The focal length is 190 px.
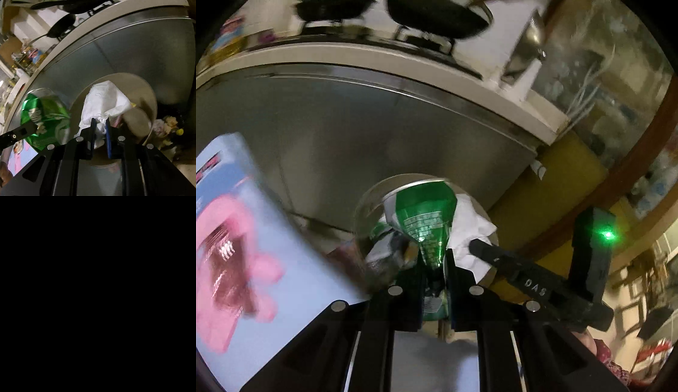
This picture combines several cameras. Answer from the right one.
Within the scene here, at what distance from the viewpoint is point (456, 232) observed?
0.204 m

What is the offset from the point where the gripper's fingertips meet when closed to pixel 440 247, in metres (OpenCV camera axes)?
(0.004, -0.010, -0.018)

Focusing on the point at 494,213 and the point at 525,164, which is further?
the point at 494,213

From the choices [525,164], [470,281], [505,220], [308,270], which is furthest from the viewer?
[505,220]

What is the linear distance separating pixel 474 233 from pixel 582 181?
28.2 centimetres

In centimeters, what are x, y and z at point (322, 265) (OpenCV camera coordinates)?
(-9.9, 5.1, 13.8)

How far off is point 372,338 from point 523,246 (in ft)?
1.468

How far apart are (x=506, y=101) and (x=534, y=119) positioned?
0.256ft

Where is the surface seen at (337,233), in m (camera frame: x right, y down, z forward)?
(-0.445, 0.122, 0.762)

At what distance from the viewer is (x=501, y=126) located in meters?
0.366

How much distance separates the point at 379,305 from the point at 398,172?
446mm

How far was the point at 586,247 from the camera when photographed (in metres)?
0.115

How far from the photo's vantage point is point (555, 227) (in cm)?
33.9

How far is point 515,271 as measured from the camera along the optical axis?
13.0cm

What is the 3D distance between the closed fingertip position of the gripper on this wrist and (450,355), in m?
0.111

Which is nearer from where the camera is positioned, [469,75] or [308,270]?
[308,270]

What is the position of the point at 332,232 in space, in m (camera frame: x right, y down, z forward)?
(-0.472, 0.112, 0.756)

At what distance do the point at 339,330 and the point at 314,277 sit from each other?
0.103m

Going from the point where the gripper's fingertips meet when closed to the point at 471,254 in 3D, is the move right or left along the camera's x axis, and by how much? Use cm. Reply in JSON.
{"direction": "right", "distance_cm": 4.2}

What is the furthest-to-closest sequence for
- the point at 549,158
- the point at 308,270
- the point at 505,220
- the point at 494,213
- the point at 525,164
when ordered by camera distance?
1. the point at 494,213
2. the point at 505,220
3. the point at 525,164
4. the point at 549,158
5. the point at 308,270

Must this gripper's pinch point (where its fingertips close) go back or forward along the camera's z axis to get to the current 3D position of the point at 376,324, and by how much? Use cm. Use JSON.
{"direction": "back", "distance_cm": 7.4}

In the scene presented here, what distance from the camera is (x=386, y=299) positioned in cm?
7.3

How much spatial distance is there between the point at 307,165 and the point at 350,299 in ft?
1.663

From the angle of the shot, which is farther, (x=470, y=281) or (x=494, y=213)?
(x=494, y=213)

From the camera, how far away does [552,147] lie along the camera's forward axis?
39.2cm

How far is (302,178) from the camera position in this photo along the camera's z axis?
0.507 meters

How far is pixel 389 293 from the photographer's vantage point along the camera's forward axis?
7.7 centimetres
